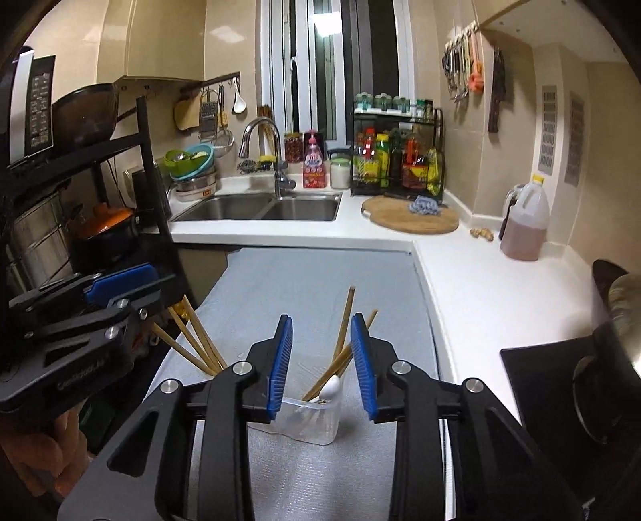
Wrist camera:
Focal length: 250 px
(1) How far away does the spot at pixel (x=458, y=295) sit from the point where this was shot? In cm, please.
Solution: approx. 44.9cm
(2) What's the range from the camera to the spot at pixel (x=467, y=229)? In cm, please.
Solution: approx. 72.6cm
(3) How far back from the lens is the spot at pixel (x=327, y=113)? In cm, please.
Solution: approx. 111.6cm
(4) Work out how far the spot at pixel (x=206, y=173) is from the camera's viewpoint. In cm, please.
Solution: approx. 110.1cm
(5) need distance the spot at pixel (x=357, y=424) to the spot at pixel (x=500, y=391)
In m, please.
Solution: approx. 0.221m
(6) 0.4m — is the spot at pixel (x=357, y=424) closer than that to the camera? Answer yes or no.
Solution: yes
